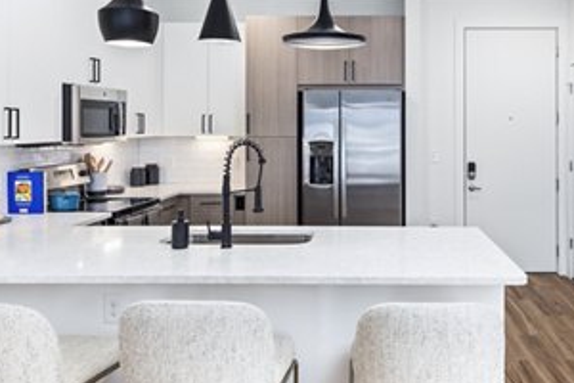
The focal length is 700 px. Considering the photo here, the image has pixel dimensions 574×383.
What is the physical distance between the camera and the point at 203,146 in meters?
6.47

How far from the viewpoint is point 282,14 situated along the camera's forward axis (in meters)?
6.29

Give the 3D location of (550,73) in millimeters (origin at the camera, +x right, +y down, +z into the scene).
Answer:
(2372, -1065, 6057)

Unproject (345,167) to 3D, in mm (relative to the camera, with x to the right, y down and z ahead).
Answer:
(474, -191, 5566)

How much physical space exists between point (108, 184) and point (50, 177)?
2.68 feet

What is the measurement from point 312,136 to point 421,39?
139 centimetres

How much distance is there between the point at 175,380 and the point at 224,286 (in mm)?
638

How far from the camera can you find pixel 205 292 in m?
2.61

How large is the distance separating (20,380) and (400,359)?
1058mm

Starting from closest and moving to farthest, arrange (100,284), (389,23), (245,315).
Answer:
(245,315) < (100,284) < (389,23)

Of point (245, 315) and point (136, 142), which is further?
point (136, 142)

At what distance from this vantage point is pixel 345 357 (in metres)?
2.59

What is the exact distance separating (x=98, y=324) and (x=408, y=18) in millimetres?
3828

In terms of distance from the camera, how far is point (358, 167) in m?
5.56

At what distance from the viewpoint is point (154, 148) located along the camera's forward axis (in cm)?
652

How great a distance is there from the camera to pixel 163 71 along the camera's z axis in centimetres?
619

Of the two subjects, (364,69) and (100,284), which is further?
(364,69)

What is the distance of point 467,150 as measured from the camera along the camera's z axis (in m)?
6.15

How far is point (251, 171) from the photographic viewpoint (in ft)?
19.6

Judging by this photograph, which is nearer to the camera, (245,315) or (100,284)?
(245,315)

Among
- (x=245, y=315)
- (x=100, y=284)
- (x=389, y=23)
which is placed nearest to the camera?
(x=245, y=315)

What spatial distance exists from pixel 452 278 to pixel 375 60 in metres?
3.77

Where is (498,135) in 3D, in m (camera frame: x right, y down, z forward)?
(1.91, -0.51, 6.13)
